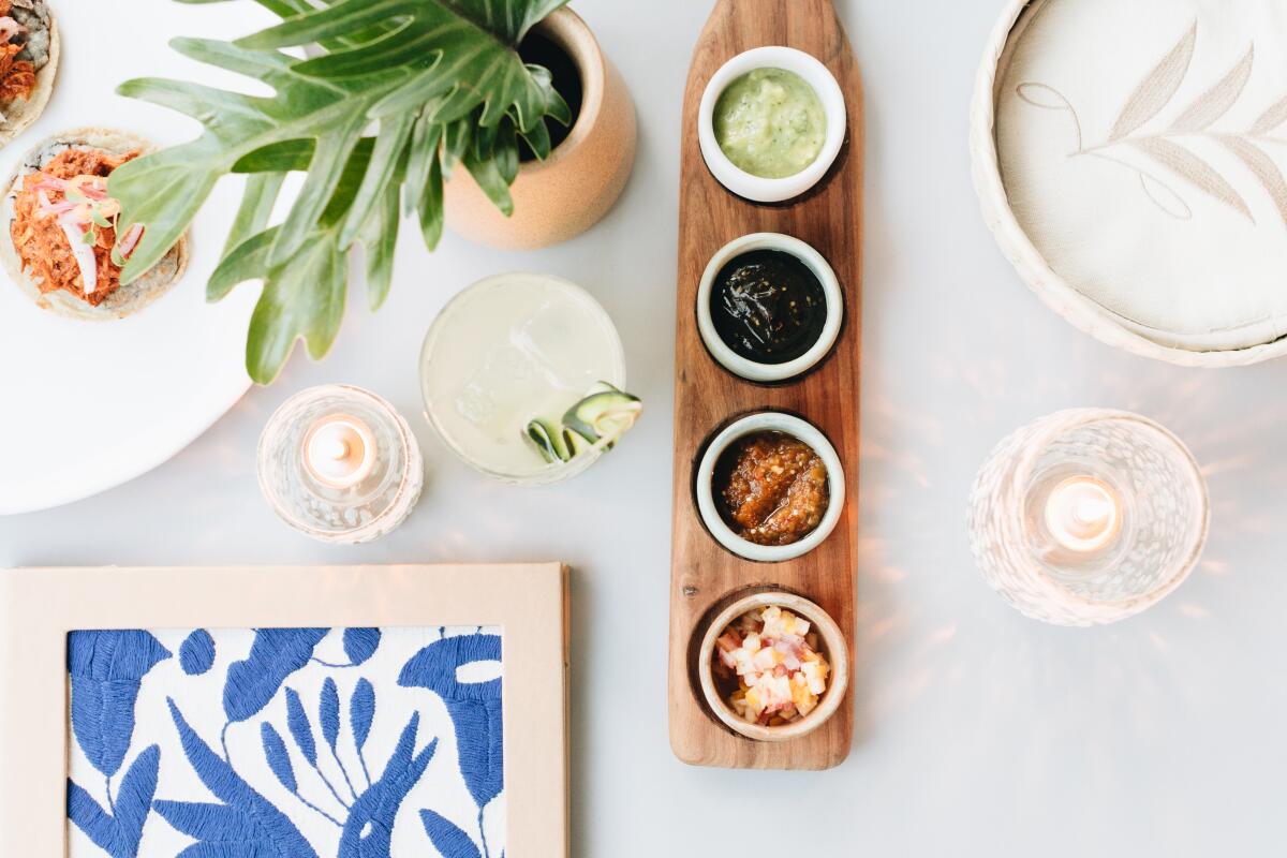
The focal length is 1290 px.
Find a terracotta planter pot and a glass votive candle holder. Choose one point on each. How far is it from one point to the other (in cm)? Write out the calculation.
Terracotta planter pot: at (571, 162), depth ~ 52.2 cm
Glass votive candle holder: at (1089, 517), depth ~ 54.8 cm
Difference across the image ~ 26.3 cm
Depth difference = 54.8 - 52.2 = 2.6 cm
Straight-line distance = sqrt(difference across the image**2 + depth difference**2) = sqrt(26.3**2 + 2.6**2) = 26.4 cm
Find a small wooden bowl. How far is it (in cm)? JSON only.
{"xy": [826, 647], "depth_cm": 57.1}
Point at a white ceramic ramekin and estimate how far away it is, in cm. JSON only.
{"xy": [829, 108], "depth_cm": 55.4}
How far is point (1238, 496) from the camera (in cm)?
60.4
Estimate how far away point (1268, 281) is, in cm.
55.3
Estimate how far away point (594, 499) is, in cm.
60.7
